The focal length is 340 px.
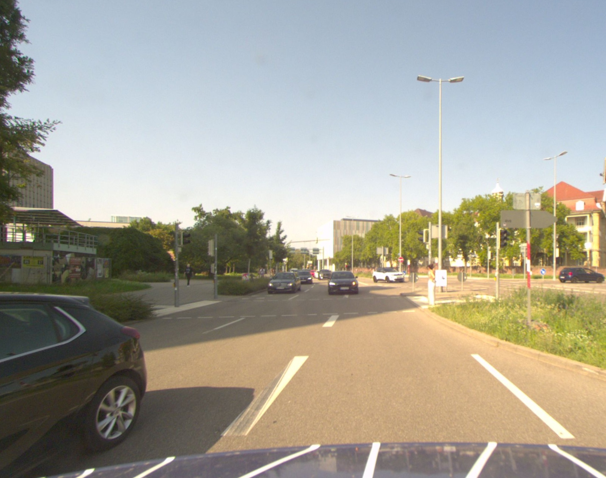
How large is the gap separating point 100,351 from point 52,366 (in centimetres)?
40

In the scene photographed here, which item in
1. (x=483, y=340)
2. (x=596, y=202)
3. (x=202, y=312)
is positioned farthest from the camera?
(x=596, y=202)

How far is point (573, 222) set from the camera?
64448mm

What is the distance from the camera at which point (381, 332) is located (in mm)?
8475

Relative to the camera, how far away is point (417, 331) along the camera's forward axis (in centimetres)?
819

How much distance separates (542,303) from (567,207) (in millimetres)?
70597

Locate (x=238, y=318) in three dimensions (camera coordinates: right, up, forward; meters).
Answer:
(-2.11, -2.83, 12.51)

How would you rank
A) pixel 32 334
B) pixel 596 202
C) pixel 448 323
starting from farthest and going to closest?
pixel 596 202
pixel 448 323
pixel 32 334

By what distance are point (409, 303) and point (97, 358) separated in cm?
1320

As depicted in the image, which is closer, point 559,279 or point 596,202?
point 559,279

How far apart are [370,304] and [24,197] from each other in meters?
14.7

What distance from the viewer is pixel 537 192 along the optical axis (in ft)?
212

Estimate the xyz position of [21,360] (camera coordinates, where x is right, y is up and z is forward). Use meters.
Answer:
(-2.29, -1.05, 3.38)

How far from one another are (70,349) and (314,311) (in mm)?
10881

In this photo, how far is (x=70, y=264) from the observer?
2264 cm

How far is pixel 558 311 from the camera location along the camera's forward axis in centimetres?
720

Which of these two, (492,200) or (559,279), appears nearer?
(559,279)

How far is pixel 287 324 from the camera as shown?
10.7 metres

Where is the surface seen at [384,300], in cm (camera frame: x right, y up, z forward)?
(418, -312, 1678)

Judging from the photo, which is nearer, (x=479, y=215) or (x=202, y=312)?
(x=202, y=312)

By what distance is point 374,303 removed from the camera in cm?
1507

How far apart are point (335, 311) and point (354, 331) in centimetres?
451

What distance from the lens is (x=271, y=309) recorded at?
1494 cm
